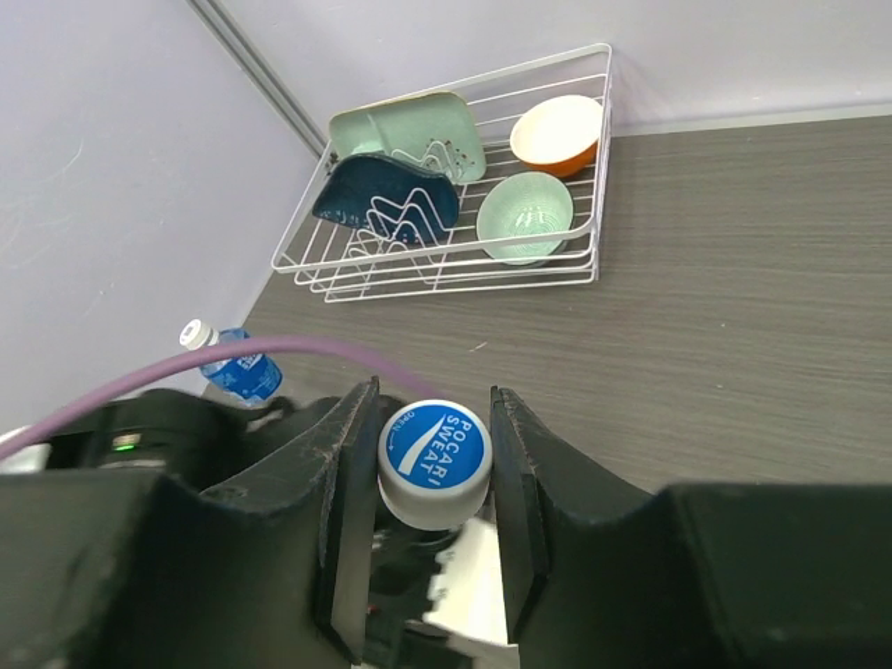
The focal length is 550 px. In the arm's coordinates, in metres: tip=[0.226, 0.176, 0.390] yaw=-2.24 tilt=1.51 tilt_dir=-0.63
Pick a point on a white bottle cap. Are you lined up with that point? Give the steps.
White bottle cap: pixel (435, 446)
Spot straight below the gripper: (660, 610)
Error right in the image ~ 0.005 m, after correcting for the viewing angle (in raw pixels, the point is left of the landing spot)
Error up in the image ~ -0.019 m, after correcting for the viewing angle (in raw pixels, the point is above the landing spot)
Image right, in the arm's axes = (cos(yaw), sin(yaw)) = (cos(-2.24), sin(-2.24)) = (-0.620, -0.784)
Image up, in the arm's axes = (-sin(yaw), cos(yaw)) = (0.784, -0.620)
Move = error right * image right + error up * image up = 0.005 * (-0.620, -0.784) + (-0.019) * (0.784, -0.620) = (-0.018, 0.008) m
Target = tip + move = (0.226, 0.176) + (-0.018, 0.008) = (0.208, 0.184) m
Length of the move = sqrt((-0.018)**2 + 0.008**2) = 0.01970 m
Lined up (within 0.02 m)? 0.01970 < 0.02, so yes
